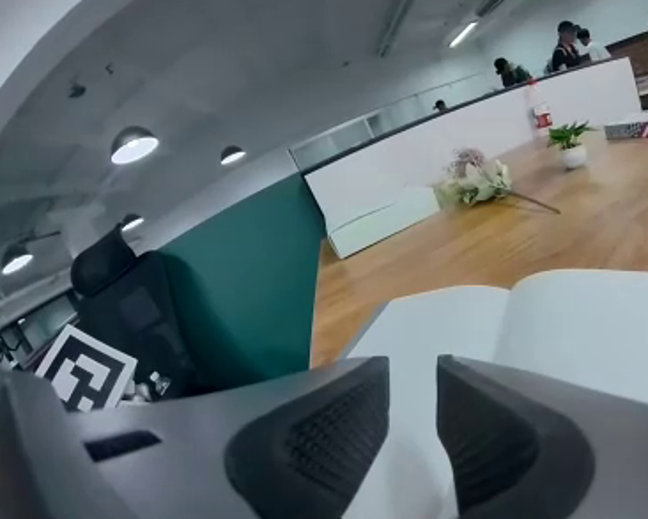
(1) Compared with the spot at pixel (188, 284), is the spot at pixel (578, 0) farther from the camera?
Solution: Yep
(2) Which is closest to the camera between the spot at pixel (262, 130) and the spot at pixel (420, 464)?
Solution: The spot at pixel (420, 464), it seems.
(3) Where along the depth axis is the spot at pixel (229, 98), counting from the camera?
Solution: Around 4.81 m.
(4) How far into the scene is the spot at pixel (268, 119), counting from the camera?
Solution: 5.12 m, roughly.
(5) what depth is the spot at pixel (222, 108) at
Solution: Close to 5.04 m.
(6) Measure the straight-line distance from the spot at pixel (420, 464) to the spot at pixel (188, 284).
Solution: 1.02 m
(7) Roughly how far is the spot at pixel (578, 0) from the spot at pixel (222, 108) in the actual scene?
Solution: Close to 6.87 m.
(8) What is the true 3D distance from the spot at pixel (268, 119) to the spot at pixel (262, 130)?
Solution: roughly 0.24 m
